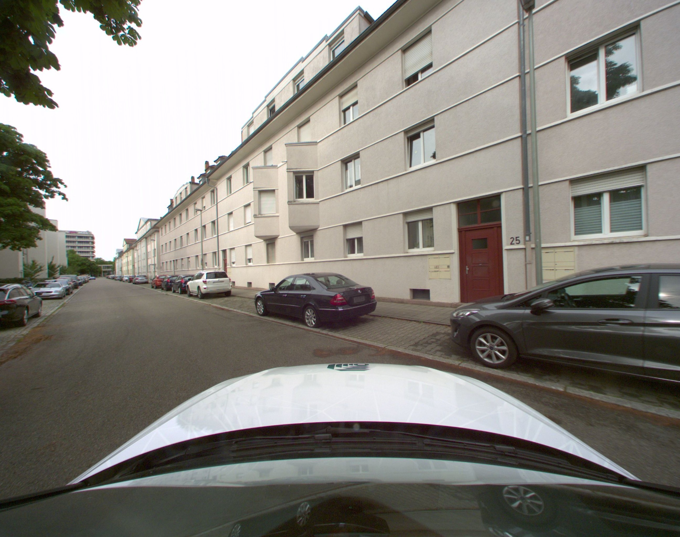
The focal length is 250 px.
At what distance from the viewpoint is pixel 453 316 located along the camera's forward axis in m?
4.58

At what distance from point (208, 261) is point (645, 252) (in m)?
29.1

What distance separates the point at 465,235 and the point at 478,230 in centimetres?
41

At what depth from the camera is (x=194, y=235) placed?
2958cm

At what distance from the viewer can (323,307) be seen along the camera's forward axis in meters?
6.58

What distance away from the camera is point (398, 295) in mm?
9731

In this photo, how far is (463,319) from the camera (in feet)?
13.7

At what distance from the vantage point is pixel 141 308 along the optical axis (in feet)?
39.4

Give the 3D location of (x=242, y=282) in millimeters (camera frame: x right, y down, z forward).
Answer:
(-7998, 1151, 19924)

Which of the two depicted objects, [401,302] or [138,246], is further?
[138,246]

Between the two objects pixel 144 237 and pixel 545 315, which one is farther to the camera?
pixel 144 237

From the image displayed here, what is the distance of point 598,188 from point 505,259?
2467mm

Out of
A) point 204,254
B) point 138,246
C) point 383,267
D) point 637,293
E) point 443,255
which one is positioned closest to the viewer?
point 637,293

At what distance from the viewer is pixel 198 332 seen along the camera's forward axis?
675cm

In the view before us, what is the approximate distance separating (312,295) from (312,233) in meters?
7.00

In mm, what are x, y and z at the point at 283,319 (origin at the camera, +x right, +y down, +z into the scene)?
(-1962, 1656, 8155)

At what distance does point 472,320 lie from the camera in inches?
158

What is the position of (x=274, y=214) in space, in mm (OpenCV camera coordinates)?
(-4403, -3202, 15860)

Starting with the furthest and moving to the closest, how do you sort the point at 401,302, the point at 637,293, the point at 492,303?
the point at 401,302 > the point at 492,303 > the point at 637,293

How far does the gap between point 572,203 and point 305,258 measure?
11381mm

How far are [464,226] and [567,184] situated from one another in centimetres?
293

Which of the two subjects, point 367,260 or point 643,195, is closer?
point 643,195

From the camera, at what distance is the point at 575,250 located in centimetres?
617
